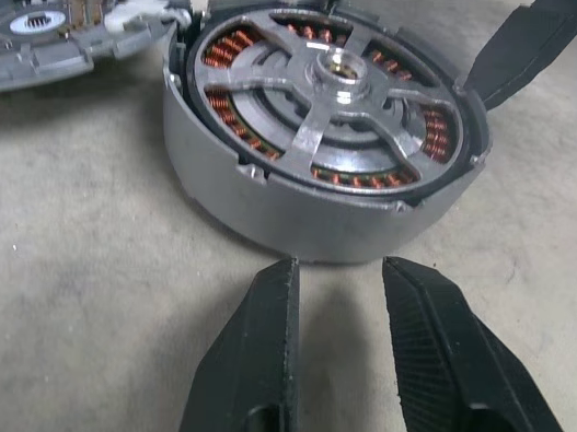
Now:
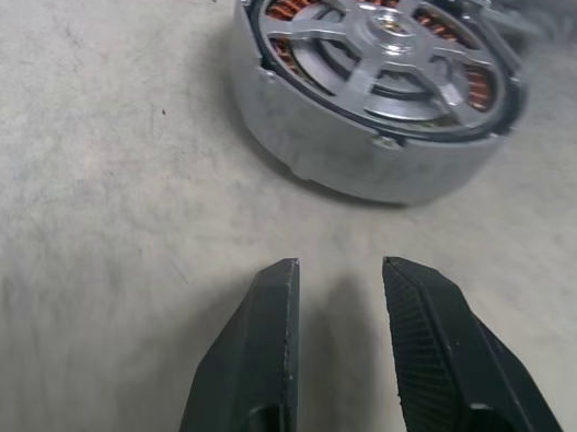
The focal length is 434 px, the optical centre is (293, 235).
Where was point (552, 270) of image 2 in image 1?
[502, 294]
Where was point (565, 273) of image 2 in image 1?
[516, 297]
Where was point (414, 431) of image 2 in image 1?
on the gripper
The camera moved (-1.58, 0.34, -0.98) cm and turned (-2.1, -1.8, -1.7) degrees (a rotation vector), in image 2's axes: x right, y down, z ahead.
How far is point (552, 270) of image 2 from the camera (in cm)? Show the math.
In image 1: (502, 294)
Lens distortion: small
Without the rotation = (502, 294) rotated by (2.1, 1.8, 1.7) degrees = (516, 285)
Disparity in x = 516 - 552 = -36 px
Pixels from centre = 516 - 293 = 223 px
Depth = (focal length · move right - pixels from centre · move ahead) / disparity = (434 · (-1.58) - 223 · (-0.98)) / (-36) = (-685.72 - (-218.54)) / (-36) = -467.18 / (-36) = 13.0 cm
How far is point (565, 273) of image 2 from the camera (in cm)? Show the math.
In image 1: (516, 297)
Lens distortion: small
Without the rotation = (516, 297) rotated by (2.1, 1.8, 1.7) degrees = (531, 289)
Disparity in x = 531 - 565 = -34 px
Pixels from centre = 531 - 293 = 238 px
Depth = (focal length · move right - pixels from centre · move ahead) / disparity = (434 · (-1.58) - 238 · (-0.98)) / (-34) = (-685.72 - (-233.24)) / (-34) = -452.48 / (-34) = 13.3 cm
